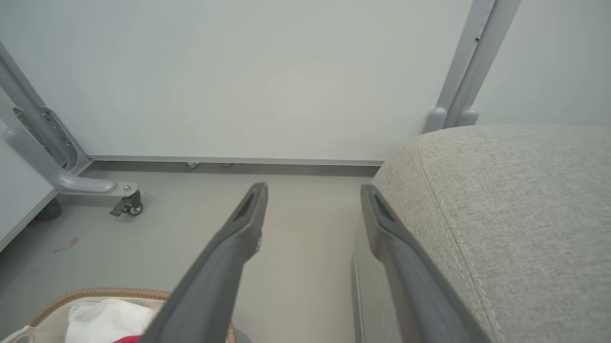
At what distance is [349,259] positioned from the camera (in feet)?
1.668

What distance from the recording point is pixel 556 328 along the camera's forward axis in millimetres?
120

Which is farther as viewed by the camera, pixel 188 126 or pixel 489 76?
pixel 188 126

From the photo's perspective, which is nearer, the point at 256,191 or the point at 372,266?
the point at 256,191

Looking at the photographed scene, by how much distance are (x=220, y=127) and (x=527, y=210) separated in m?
0.579

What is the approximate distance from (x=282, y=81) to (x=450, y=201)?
409 mm

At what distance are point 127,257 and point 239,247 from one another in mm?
606

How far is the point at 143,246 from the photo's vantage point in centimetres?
54.0

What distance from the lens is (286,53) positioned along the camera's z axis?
0.463m

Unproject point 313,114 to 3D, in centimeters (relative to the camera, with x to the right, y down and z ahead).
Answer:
(2.0, -13.3, 55.0)

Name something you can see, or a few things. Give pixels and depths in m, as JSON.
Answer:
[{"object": "wheeled metal frame leg", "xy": [72, 183], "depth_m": 0.555}, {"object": "wall panel", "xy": [267, 81], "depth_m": 0.501}, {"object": "seat", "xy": [515, 200], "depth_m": 0.180}]

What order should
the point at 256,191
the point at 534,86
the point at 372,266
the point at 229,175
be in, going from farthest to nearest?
the point at 229,175 → the point at 534,86 → the point at 372,266 → the point at 256,191

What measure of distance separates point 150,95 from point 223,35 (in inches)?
9.29

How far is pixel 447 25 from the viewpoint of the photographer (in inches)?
16.39

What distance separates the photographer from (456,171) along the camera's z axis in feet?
0.729

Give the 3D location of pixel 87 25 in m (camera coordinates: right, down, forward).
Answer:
(-0.429, -0.287, 0.435)

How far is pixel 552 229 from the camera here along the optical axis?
15.7cm

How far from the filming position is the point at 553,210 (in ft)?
0.544
